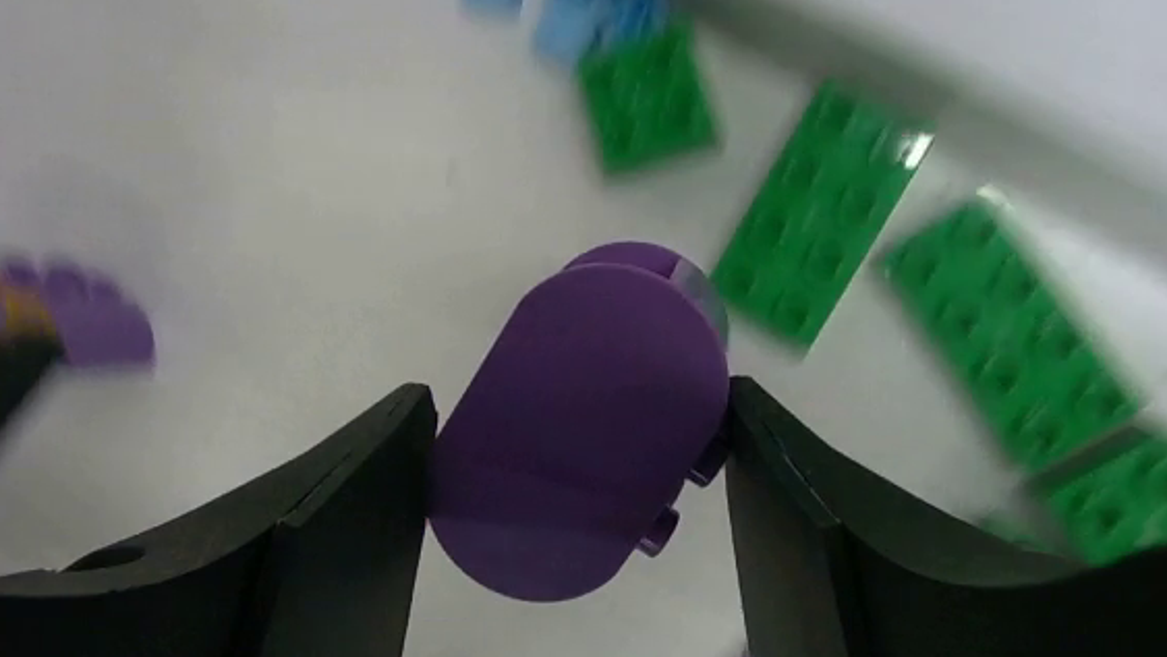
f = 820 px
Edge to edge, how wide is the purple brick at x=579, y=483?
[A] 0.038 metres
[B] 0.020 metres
[A]

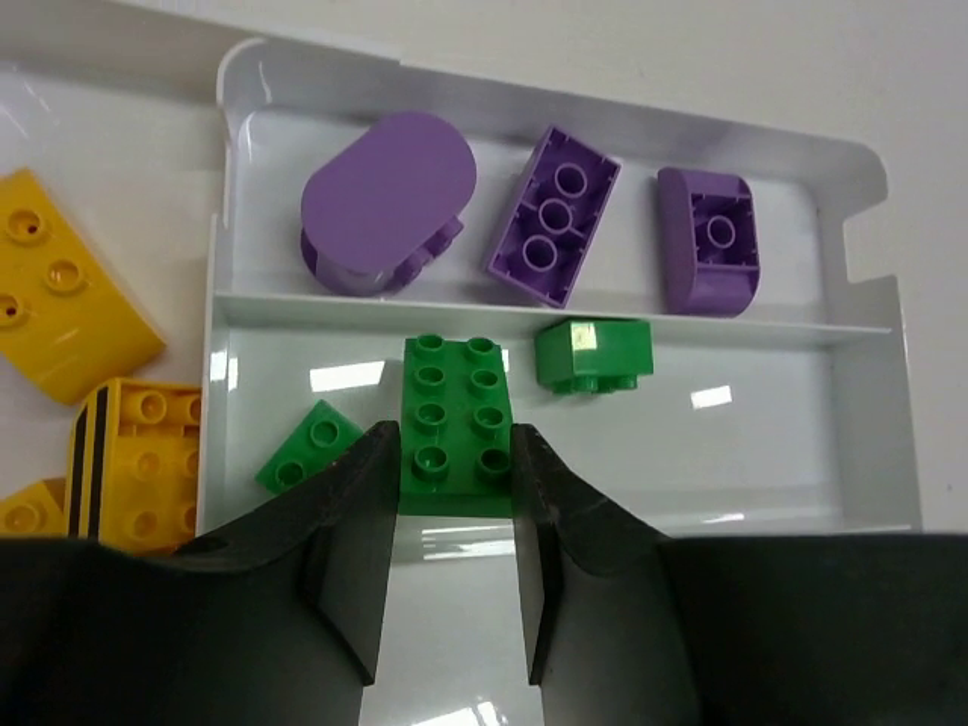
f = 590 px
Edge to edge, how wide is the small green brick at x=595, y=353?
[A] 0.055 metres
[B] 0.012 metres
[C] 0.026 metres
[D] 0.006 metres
[C]

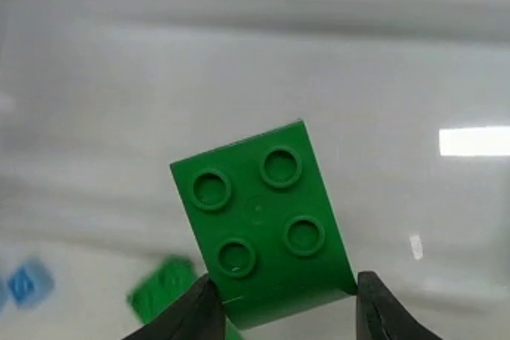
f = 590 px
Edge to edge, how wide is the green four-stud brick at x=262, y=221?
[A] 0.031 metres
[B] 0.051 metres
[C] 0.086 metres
[A]

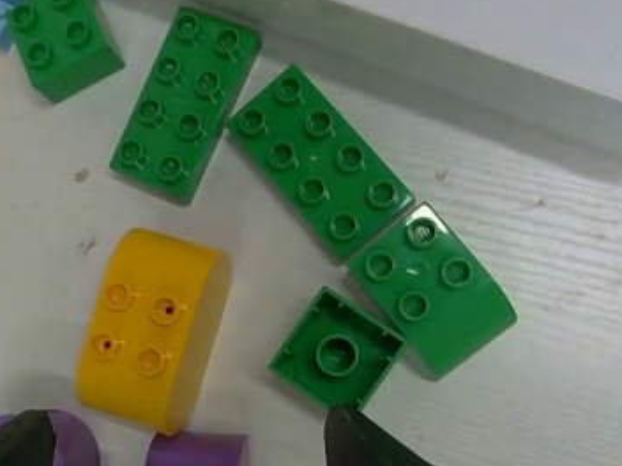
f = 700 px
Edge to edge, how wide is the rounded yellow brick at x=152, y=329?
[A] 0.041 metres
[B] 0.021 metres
[A]

